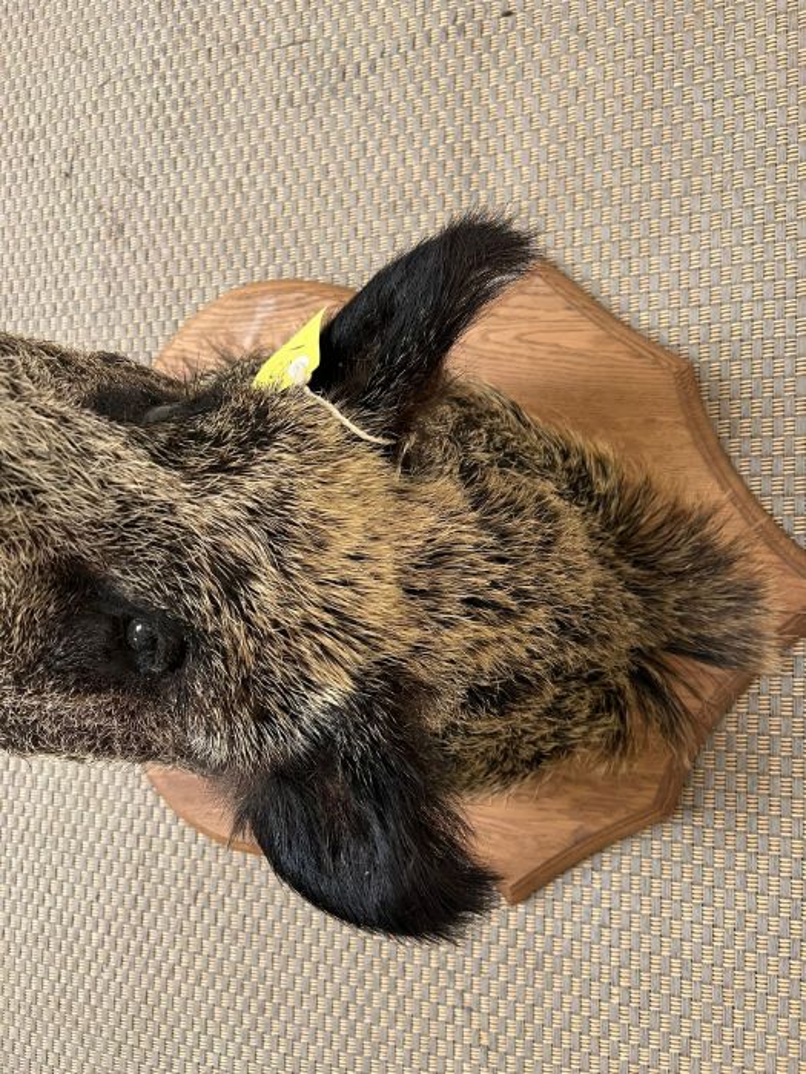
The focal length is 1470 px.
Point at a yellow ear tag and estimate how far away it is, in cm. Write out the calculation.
Position in the image: (292, 359)
Edge pixels: (267, 387), (323, 310)
Size in the image = sqrt((323 - 267)^2 + (387 - 310)^2) = 95 px
Real size: about 5.1 cm
Depth = focal length * real size / size in the image = 1470 * 5.1 / 95 = 78.9 cm
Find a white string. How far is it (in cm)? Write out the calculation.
Position in the image: (347, 421)
Edge pixels: (306, 390), (386, 445)
Size in the image = sqrt((386 - 306)^2 + (445 - 390)^2) = 97 px
Real size: about 5.1 cm
Depth = focal length * real size / size in the image = 1470 * 5.1 / 97 = 77.3 cm
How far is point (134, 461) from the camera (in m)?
0.76
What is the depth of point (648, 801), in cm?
102.3
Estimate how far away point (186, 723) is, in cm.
77.5
